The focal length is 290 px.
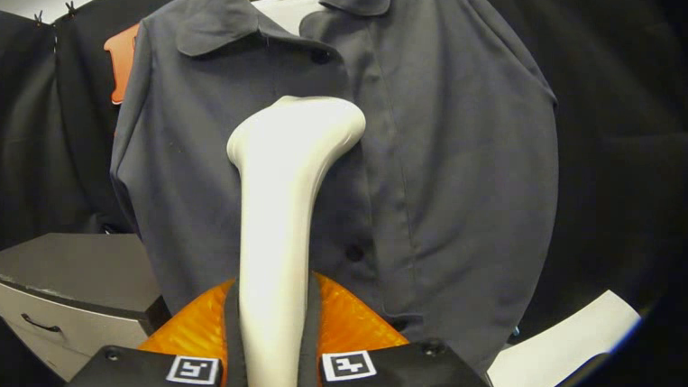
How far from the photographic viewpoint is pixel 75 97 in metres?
0.67

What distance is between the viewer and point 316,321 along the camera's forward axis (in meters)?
0.10

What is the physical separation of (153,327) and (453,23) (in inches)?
19.11

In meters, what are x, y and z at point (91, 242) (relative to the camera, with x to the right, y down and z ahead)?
(-0.513, 0.150, 0.434)

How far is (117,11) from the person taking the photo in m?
0.60

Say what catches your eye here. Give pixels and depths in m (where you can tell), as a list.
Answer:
- cream steamer (278, 226)
- low grey cabinet (75, 290): 0.245 m
- dark grey shirt (408, 136): 0.247 m
- white worktop (561, 353)

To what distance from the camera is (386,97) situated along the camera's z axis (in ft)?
0.79

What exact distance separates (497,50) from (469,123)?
94 millimetres

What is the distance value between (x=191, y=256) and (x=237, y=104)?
0.17m

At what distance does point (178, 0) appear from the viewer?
0.22 m

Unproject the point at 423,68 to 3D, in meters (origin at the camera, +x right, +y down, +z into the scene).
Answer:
(0.080, -0.126, 0.238)

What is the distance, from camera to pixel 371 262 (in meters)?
0.26

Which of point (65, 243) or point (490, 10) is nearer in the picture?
point (490, 10)

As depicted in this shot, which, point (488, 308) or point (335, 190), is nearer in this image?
point (335, 190)

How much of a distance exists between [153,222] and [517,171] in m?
0.34

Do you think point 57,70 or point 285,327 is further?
point 57,70

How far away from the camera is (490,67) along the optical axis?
9.23 inches

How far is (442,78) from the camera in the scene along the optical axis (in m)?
0.24
